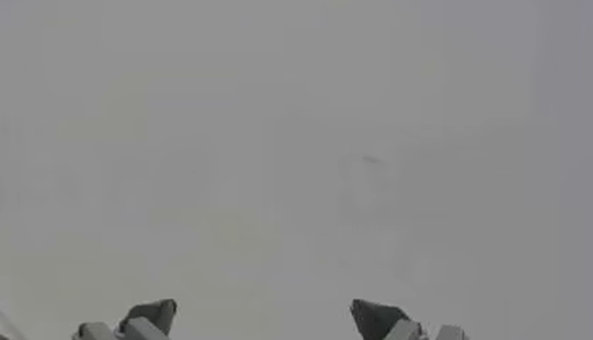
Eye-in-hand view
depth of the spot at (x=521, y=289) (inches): 13.3
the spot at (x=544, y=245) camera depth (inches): 13.1
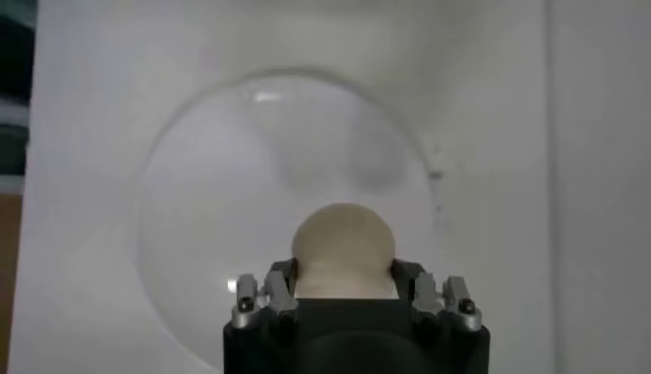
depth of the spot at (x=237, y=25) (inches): 14.3
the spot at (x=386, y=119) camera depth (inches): 14.3
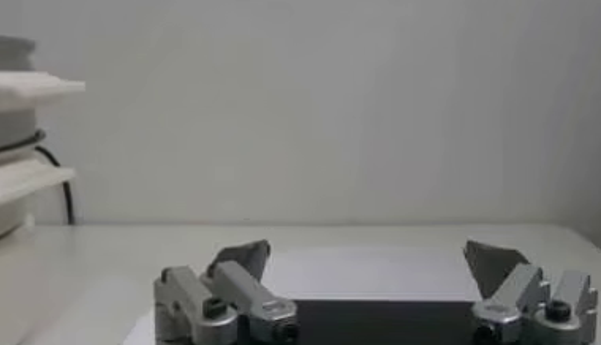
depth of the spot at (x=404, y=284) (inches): 19.1
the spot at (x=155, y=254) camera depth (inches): 23.2
